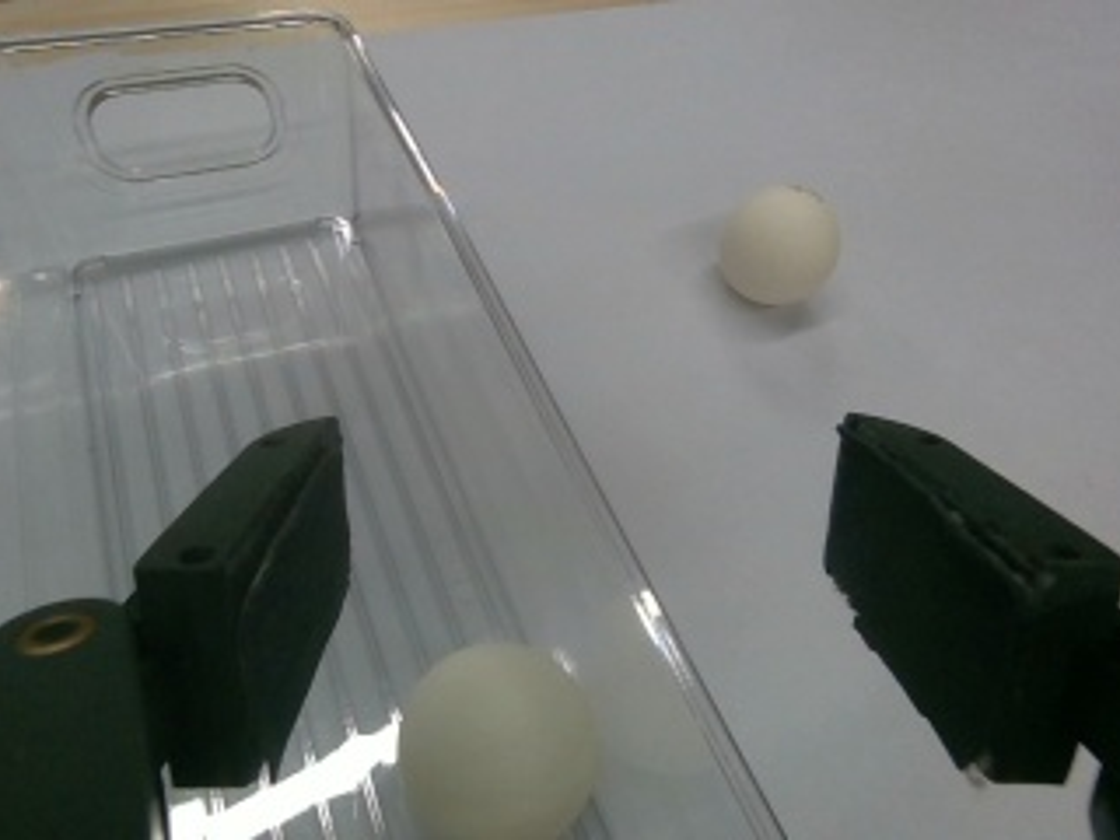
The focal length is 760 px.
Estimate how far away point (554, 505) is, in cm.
21.2
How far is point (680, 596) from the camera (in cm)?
20.1
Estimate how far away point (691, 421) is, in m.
0.234
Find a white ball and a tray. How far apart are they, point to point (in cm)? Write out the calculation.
White ball: at (778, 239), depth ≈ 24.1 cm
Tray: at (218, 281), depth ≈ 24.4 cm
Offset across the image ≈ 18.0 cm
Depth offset = 24.4 − 24.1 = 0.3 cm
Straight-line distance = √(offset across the image² + depth offset²) = √(18.0² + 0.3²) = 18.0 cm
